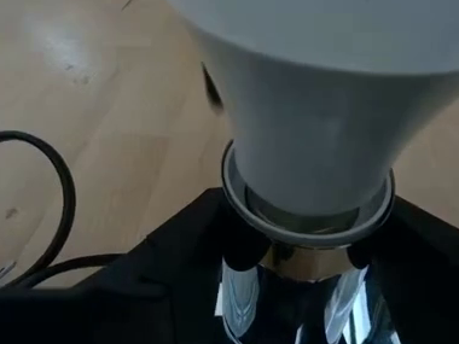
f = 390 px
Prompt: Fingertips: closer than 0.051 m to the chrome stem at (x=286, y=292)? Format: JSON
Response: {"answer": true}

